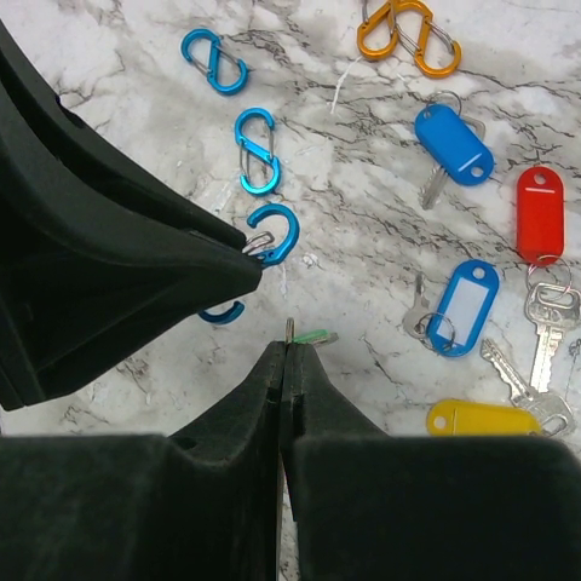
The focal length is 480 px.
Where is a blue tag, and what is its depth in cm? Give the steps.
Position in the image: (455, 327)
Edge pixels: (442, 354), (486, 263)
Apparent size = sqrt((486 - 442)^2 + (354 - 263)^2) = 101 px
Real size ≈ 4.9 cm
Depth = focal length * real size / apparent size = 480 * 4.9 / 101 = 23.3 cm
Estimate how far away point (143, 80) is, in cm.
29.2
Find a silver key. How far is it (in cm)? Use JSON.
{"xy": [554, 317], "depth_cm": 21.7}
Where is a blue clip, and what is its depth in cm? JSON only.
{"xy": [202, 33], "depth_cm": 28.3}
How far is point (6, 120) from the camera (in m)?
0.068
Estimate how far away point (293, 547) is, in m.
0.066
